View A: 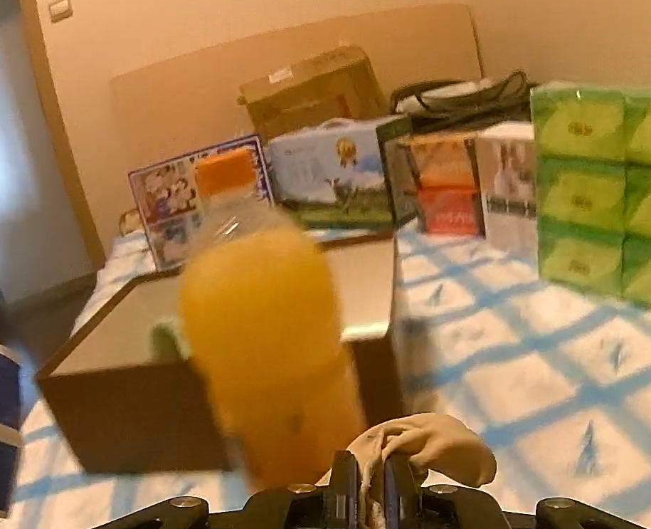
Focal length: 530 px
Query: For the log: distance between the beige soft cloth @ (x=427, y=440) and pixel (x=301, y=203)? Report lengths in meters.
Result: 0.98
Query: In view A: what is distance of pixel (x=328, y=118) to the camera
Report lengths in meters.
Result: 1.61
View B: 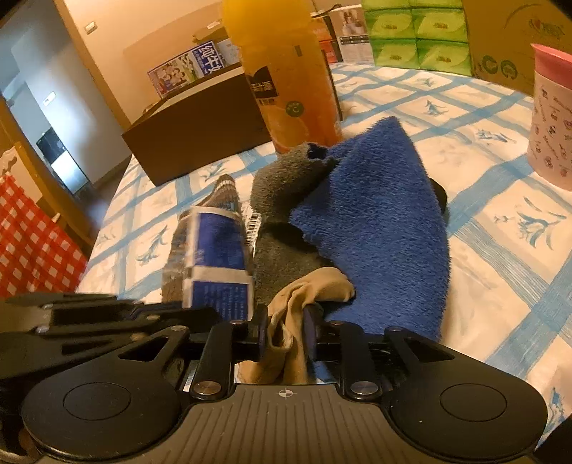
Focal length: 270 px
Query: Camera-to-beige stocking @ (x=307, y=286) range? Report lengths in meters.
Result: 0.16
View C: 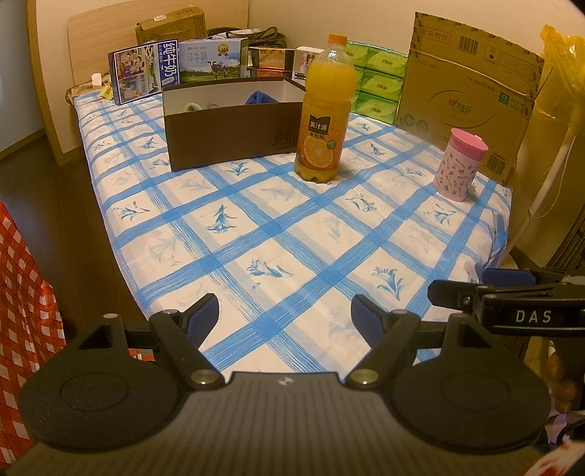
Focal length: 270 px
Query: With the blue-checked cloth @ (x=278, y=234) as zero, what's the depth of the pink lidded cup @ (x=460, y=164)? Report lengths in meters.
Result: 0.07
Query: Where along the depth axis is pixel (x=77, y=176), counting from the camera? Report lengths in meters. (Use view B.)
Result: 2.41
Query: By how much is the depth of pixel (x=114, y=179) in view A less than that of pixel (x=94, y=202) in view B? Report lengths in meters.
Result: 0.58
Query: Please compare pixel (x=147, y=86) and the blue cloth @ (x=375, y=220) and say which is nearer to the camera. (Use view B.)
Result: blue cloth @ (x=375, y=220)
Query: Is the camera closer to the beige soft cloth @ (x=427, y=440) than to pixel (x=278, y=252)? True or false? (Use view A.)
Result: true
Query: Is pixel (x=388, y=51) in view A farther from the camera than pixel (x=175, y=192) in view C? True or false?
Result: true
